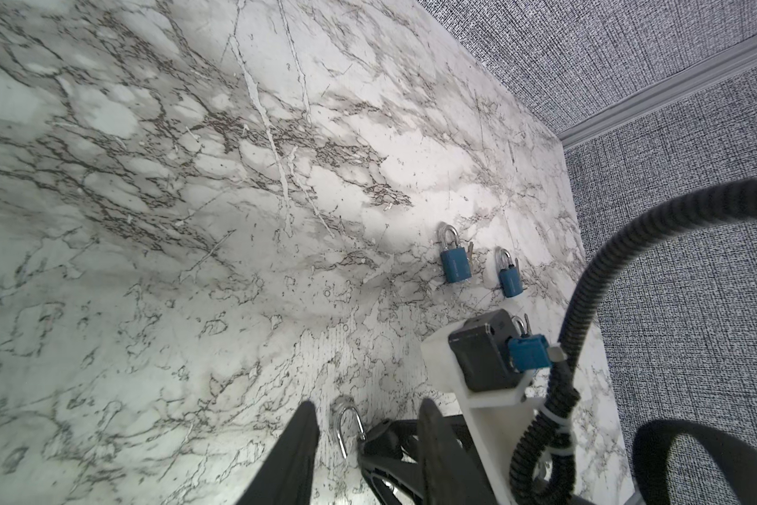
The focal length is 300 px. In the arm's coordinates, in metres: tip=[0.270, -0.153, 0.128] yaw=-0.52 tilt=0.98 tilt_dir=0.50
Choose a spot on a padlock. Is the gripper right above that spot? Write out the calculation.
Padlock: at (454, 256)
Where the gripper would land: (363, 418)
Offset right in the image ≈ 0.213 m
Offset up in the image ≈ 0.114 m
Image right, in the arm's axes = (cos(yaw), sin(yaw)) = (cos(-0.52), sin(-0.52)) = (0.868, -0.497)
Image up, in the arm's axes = (-sin(yaw), cos(yaw)) = (0.497, 0.868)
Move = offset right × image right + offset up × image up = 0.213 × (0.868, -0.497) + 0.114 × (0.497, 0.868) = (0.242, -0.007) m
Target = tip + move = (0.270, -0.153) + (0.242, -0.007) = (0.512, -0.160) m
Distance to move = √(0.242² + (-0.007)²) = 0.242 m
Lined up (within 0.02 m)? 0.242 ≥ 0.02, so no
